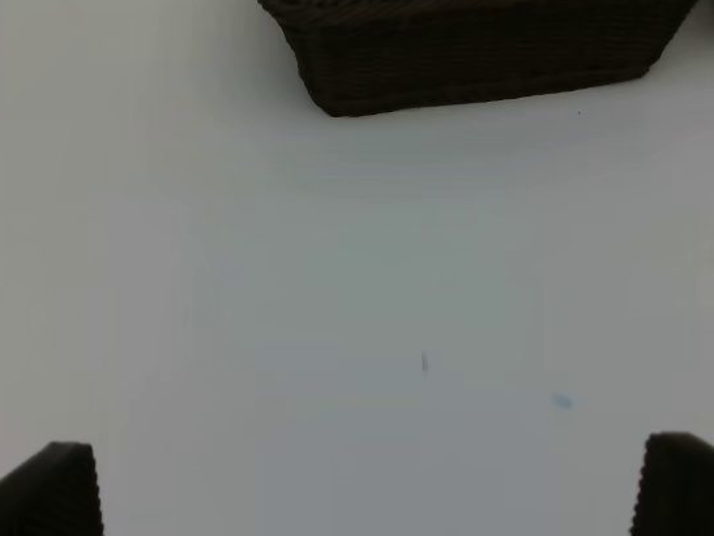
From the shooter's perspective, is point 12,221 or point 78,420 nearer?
point 78,420

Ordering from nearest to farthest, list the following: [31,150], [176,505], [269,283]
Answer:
[176,505], [269,283], [31,150]

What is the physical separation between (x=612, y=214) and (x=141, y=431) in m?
0.30

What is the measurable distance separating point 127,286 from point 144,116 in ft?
0.45

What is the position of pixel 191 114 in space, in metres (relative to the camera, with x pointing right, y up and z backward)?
(-0.113, 0.105, -0.539)

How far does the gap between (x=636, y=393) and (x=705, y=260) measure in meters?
0.10

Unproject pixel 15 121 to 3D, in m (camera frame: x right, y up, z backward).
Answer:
(-0.231, 0.099, -0.534)

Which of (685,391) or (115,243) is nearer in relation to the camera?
(685,391)

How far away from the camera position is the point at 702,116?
53.6cm

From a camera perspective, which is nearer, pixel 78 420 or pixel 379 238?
pixel 78 420

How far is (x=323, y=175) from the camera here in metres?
0.51

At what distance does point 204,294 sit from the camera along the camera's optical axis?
45.6cm

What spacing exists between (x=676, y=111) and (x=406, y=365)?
0.876 feet

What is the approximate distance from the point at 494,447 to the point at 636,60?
0.29 m

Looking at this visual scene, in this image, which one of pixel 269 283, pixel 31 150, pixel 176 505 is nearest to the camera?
pixel 176 505

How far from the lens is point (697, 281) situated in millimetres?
461

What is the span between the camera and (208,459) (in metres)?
0.40

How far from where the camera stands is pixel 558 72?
0.53 m

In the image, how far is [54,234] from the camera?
1.574 feet

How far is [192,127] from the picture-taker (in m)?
0.53

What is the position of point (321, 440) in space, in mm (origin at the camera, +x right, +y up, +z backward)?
(-18, -88, -405)

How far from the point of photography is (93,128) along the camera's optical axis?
0.53 meters

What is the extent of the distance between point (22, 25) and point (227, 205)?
0.24 m
